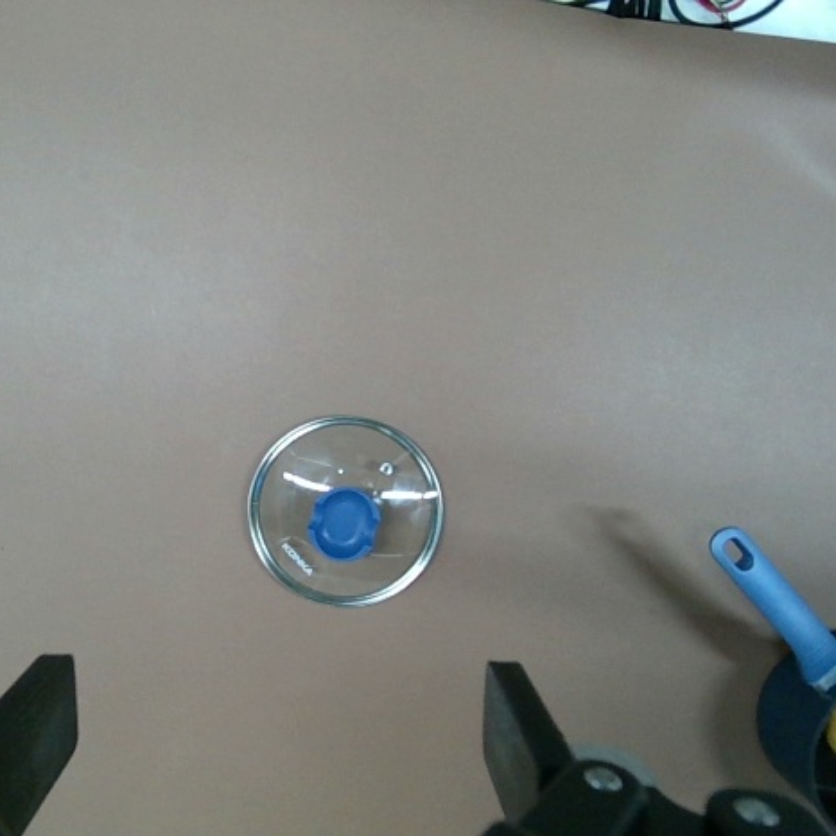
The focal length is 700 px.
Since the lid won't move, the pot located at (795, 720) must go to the left in the image to meet it.
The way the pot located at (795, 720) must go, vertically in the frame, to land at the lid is up.
